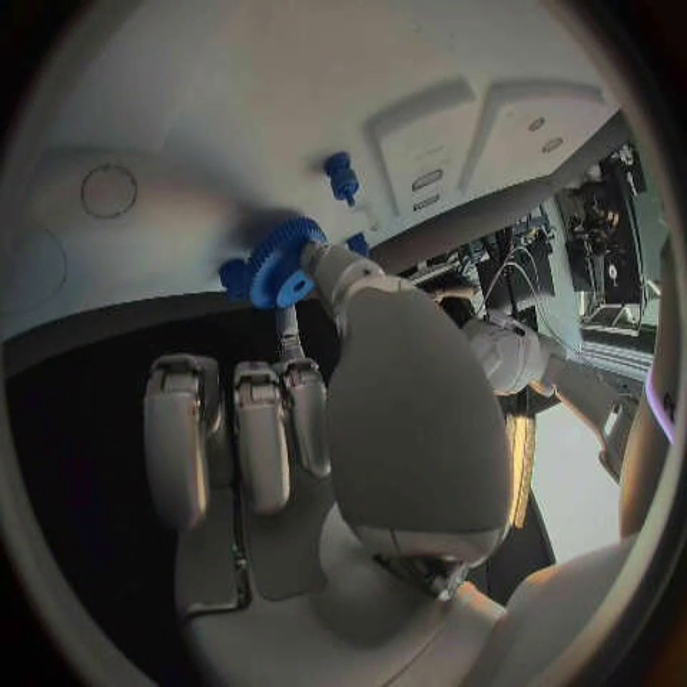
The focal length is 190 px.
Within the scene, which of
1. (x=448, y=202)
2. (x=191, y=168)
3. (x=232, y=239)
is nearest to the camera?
(x=191, y=168)

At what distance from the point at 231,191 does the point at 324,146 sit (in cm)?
4.6

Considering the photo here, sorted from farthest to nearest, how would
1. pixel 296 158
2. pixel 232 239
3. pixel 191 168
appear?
pixel 232 239
pixel 296 158
pixel 191 168

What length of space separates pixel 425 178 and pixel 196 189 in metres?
0.14

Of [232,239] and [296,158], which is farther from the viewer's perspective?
[232,239]

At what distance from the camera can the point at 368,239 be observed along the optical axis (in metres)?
0.21

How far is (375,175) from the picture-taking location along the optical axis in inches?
4.02

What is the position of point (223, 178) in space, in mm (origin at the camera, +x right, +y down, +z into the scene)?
(-49, -57, 62)

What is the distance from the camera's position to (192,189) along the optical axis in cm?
5.7

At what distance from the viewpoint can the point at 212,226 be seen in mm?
85

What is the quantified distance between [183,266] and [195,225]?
0.126 ft

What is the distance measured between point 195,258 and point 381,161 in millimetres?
123

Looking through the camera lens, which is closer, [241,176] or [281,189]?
[241,176]

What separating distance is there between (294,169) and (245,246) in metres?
0.06

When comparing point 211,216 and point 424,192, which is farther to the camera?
point 424,192

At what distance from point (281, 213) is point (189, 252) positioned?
0.06 metres

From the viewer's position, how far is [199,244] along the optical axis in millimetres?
91

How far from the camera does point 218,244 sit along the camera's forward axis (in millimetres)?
101

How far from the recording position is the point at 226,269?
12.6 cm

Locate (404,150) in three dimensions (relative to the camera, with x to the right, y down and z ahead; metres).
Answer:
(0.035, -0.081, 0.078)

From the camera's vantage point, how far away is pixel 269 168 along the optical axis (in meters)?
0.07

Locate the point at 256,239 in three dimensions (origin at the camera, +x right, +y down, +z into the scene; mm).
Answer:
(-56, -58, 119)

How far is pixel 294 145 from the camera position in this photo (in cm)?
6.4
